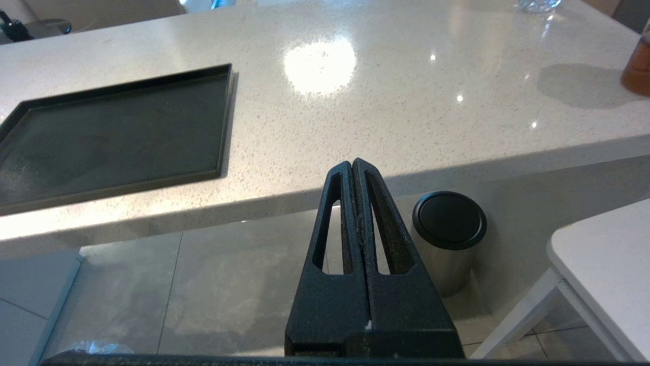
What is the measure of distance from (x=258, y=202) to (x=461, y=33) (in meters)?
0.442

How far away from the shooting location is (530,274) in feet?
2.561

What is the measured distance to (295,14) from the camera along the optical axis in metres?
0.665

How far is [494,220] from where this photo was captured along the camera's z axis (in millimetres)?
902

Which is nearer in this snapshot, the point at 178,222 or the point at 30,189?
the point at 178,222

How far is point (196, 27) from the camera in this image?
685 millimetres

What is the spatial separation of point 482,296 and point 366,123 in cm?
88.4

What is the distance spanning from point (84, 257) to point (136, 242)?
20.7 cm

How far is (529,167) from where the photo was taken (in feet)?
1.220

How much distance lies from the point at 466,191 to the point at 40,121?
104.3 cm

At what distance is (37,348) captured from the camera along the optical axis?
102.4cm

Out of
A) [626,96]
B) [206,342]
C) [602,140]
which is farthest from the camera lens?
[206,342]

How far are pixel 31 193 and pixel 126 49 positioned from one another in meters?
0.385

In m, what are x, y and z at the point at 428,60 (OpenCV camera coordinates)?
(0.155, -0.193, 0.500)

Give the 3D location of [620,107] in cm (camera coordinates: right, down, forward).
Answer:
(35.1, -9.5, 38.9)

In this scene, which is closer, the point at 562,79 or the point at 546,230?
the point at 562,79

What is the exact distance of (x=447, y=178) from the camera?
1.210 feet

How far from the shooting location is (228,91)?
485 mm

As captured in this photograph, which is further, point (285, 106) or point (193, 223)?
point (285, 106)

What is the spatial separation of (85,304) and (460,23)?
1.463 meters

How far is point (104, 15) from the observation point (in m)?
1.907

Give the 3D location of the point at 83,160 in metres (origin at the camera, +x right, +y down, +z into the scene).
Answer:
(-0.323, -0.034, 0.430)

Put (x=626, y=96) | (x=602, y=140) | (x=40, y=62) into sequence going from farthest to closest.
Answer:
(x=40, y=62) > (x=626, y=96) > (x=602, y=140)
